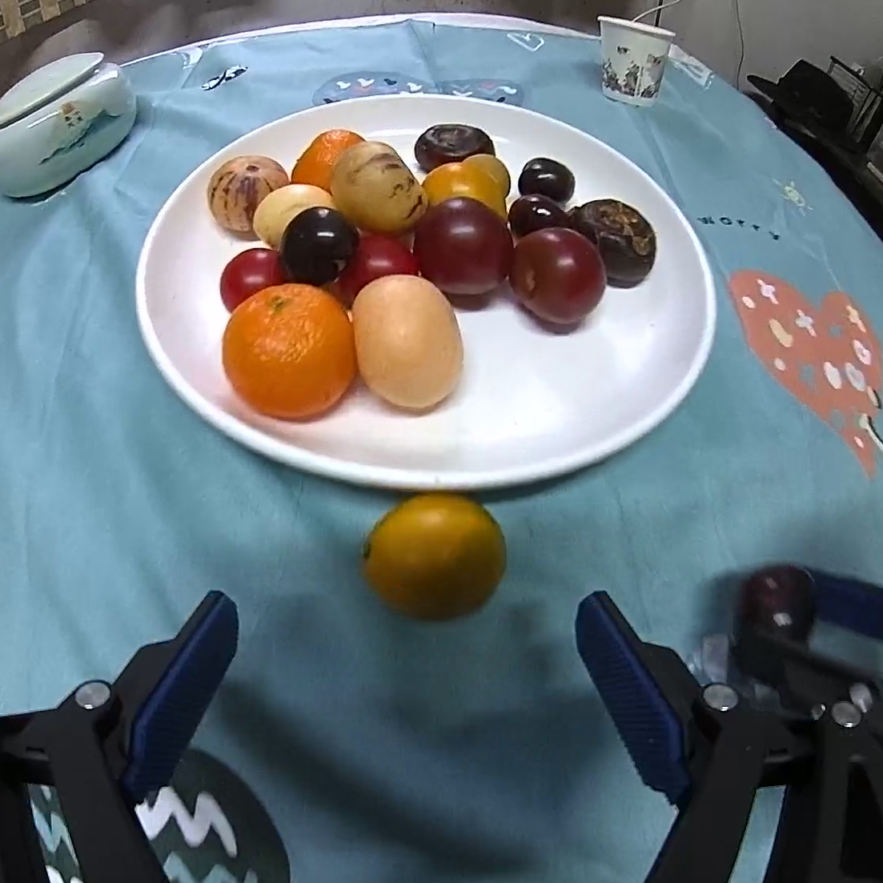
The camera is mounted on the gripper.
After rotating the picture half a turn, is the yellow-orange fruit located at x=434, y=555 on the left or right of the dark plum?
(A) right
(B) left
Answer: (A)
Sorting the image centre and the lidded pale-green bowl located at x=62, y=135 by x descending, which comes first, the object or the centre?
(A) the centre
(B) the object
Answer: (A)
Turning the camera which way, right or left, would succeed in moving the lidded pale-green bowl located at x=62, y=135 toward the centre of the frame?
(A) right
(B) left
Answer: (B)
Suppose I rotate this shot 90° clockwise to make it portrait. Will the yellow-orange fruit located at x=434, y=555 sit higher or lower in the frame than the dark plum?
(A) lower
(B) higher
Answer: (B)
